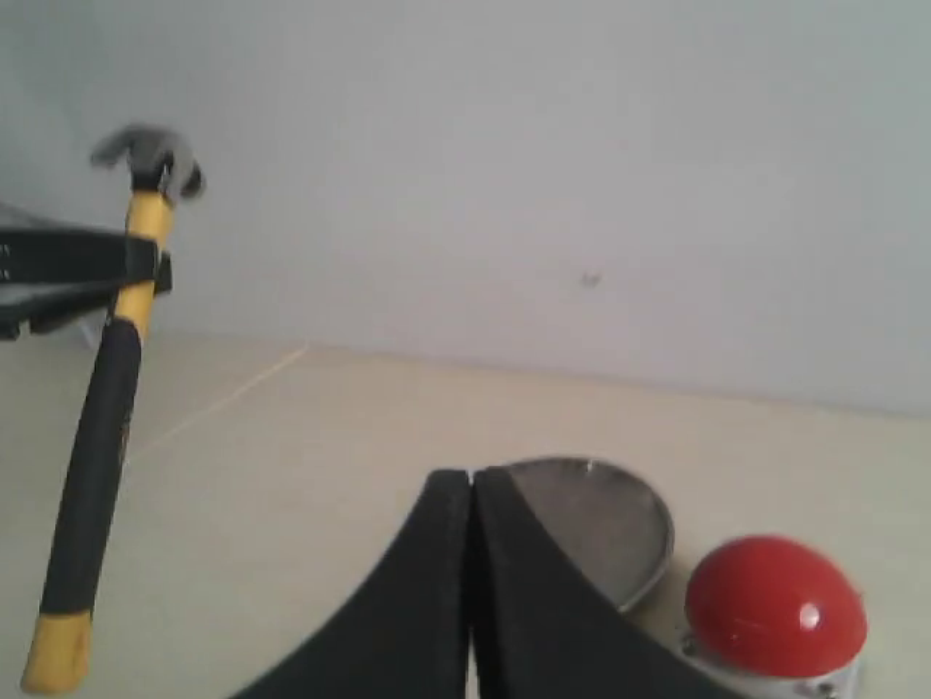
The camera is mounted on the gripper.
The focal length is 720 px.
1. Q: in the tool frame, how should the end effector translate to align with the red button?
0.163 metres to the right; 0.198 metres down.
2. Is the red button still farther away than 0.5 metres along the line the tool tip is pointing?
No.
